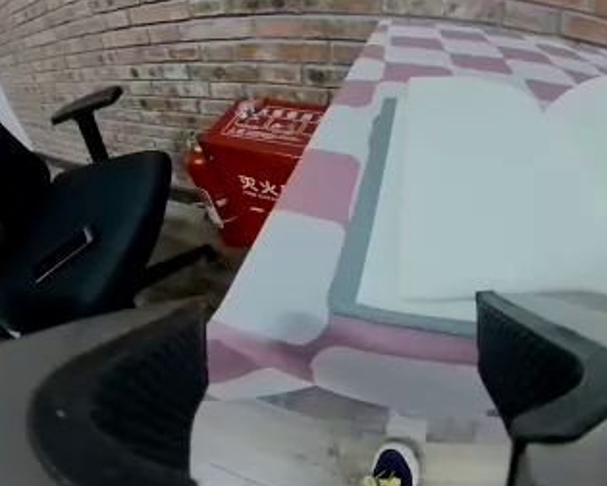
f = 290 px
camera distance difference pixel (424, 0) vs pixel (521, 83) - 0.142 m
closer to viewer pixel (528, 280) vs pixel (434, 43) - Pixel (528, 280)
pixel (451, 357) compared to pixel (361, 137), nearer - Pixel (451, 357)
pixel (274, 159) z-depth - 0.595 m
